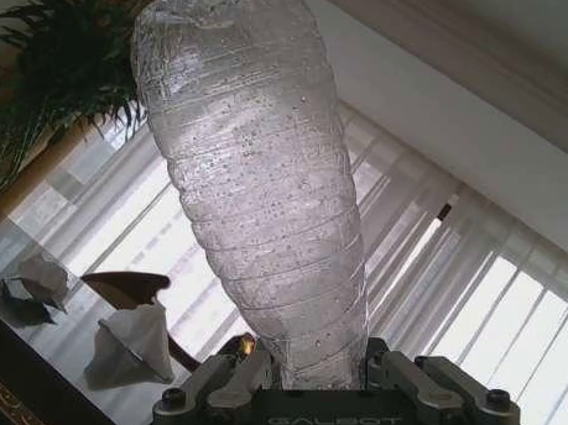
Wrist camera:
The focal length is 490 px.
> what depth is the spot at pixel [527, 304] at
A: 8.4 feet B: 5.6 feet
A: 8.4 feet
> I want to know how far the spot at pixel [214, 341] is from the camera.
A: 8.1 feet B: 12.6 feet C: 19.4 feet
A: 8.1 feet
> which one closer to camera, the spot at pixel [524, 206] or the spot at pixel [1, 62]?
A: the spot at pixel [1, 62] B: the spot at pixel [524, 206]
B: the spot at pixel [524, 206]
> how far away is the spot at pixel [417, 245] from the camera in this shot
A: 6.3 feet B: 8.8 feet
B: 8.8 feet
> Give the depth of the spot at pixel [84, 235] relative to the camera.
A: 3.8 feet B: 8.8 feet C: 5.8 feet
B: 8.8 feet
